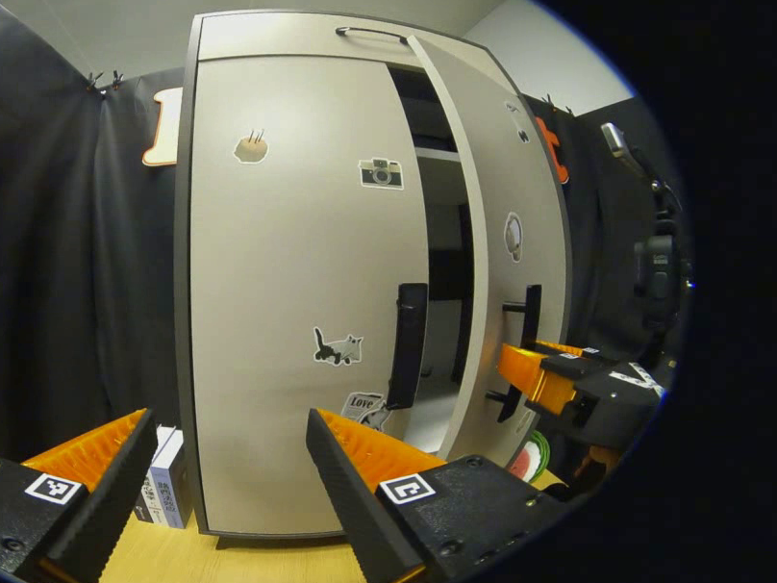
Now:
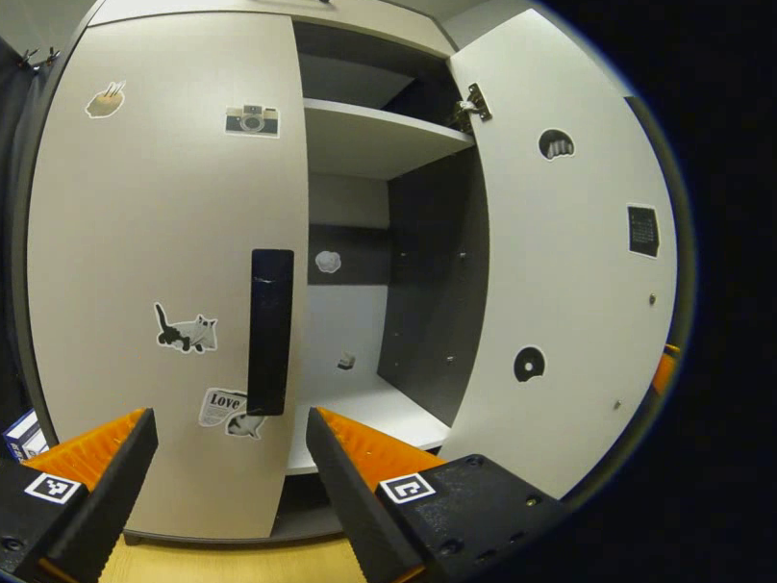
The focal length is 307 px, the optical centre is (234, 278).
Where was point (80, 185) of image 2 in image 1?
[240, 225]
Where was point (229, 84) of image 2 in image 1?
[354, 136]
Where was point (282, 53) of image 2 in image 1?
[389, 104]
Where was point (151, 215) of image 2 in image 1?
[310, 253]
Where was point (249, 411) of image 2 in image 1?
[383, 409]
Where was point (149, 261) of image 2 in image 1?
[310, 292]
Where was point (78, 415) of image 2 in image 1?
[226, 426]
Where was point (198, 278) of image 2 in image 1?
[349, 305]
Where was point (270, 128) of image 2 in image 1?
[396, 180]
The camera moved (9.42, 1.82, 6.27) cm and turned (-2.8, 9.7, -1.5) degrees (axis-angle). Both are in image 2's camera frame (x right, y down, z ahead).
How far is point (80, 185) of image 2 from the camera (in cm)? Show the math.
In image 1: (240, 225)
Lens distortion: too large to triangulate
Depth by eye ≈ 24.0 cm
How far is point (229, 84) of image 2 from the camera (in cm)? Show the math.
In image 1: (354, 136)
Lens distortion: too large to triangulate
Depth by eye ≈ 23.1 cm
